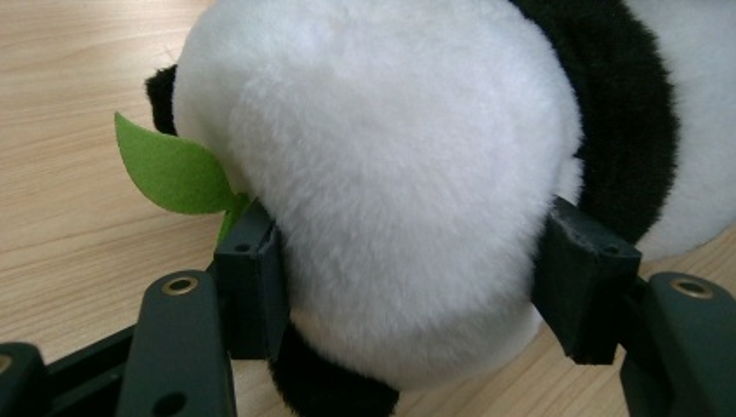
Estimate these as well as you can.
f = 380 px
What depth would a depth sensor at the camera report for the green felt leaf at [167, 169] in m? Digits only.

0.108

Estimate the distance between the camera and the spot at [70, 169]. In m, please. Digits only.

0.168

What depth does the camera see the spot at [571, 304] at in m? Digits only.

0.073

Checking: how far is the spot at [469, 205] from my camera right now in m? Digits only.

0.091

Tell me how far into the scene the spot at [337, 205] sits, measured from the camera. In m, please. Digits only.

0.090

Depth of the spot at [445, 275] from the viewer in m? Digits only.

0.092

